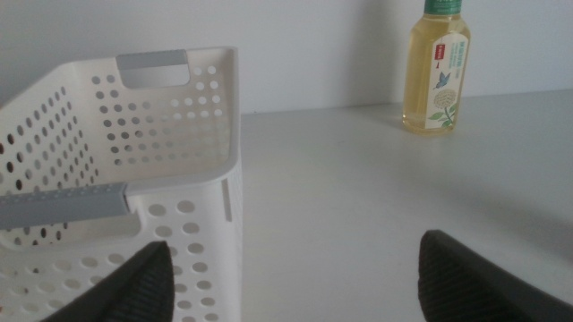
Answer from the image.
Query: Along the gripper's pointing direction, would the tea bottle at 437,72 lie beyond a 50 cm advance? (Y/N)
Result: N
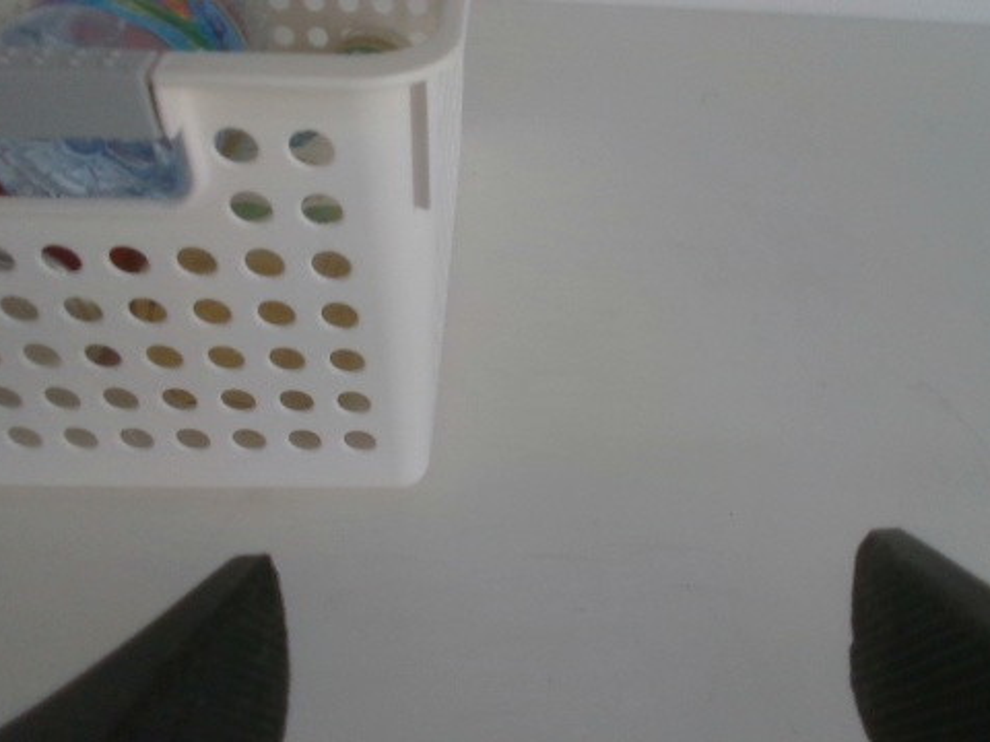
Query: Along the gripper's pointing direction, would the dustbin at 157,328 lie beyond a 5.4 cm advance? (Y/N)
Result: Y
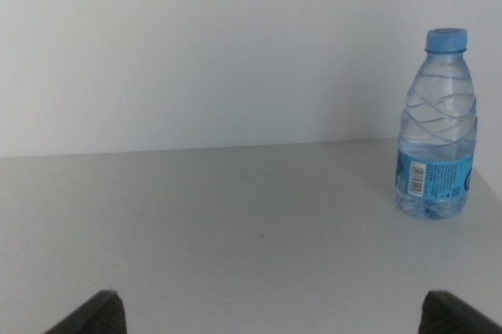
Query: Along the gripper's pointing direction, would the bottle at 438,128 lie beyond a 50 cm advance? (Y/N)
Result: N
